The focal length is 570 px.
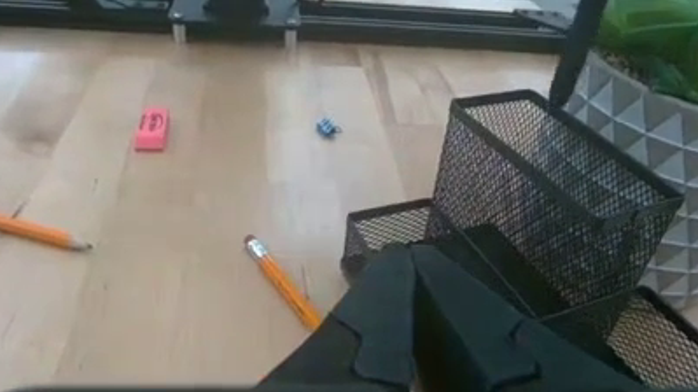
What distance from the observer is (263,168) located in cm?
39.2

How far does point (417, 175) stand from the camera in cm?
40.6

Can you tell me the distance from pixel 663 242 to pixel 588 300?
0.215 feet

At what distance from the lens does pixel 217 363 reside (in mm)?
264

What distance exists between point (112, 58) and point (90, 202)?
211 mm

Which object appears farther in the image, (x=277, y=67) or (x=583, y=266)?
(x=277, y=67)

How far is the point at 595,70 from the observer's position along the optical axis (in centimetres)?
28.0

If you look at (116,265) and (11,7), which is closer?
(116,265)

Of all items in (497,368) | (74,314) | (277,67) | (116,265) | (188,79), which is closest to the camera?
(497,368)

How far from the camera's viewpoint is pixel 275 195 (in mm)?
370

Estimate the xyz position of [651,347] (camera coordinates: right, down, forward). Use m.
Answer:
(0.140, 0.070, 0.259)

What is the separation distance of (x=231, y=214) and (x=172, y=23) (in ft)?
0.902

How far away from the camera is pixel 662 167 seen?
10.44 inches

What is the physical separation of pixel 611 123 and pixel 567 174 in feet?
0.112

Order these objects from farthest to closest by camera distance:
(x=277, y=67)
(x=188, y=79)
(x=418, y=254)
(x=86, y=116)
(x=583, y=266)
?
(x=277, y=67)
(x=188, y=79)
(x=86, y=116)
(x=583, y=266)
(x=418, y=254)

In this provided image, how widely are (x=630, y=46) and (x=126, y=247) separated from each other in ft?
0.940

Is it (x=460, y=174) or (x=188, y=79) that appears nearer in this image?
(x=460, y=174)

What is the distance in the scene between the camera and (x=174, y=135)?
41.3 centimetres

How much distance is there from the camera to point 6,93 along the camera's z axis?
1.437ft

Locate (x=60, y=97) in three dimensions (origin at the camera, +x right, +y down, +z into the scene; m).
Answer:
(-0.224, -0.077, 0.442)

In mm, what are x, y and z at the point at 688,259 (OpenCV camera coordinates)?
(177, 33, 291)

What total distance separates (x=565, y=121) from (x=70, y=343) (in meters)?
0.262

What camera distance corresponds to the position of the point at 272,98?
47.6cm
